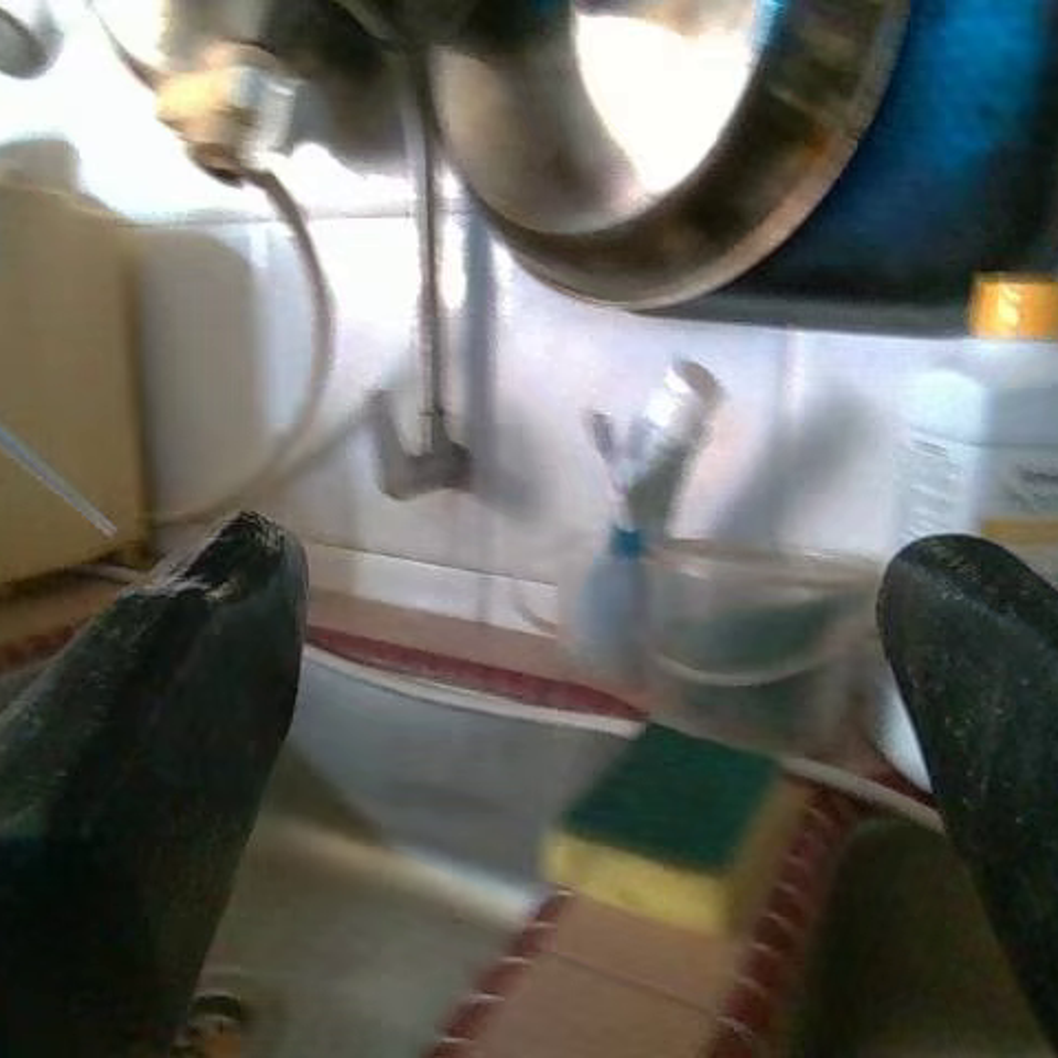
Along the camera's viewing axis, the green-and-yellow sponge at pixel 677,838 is 33.0 centimeters out.
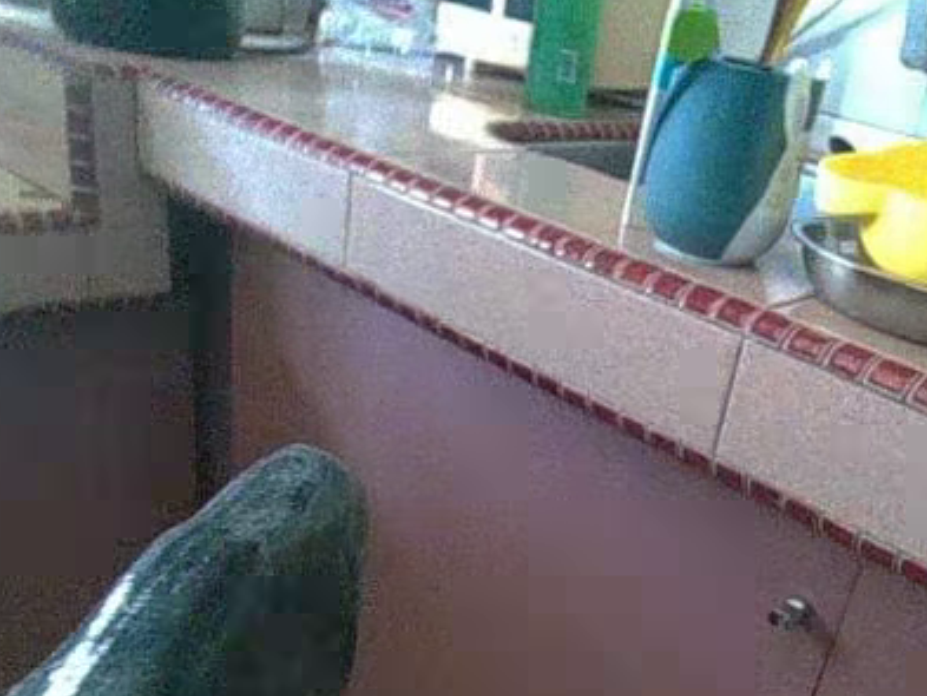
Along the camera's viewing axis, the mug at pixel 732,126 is 45.4 centimeters out.
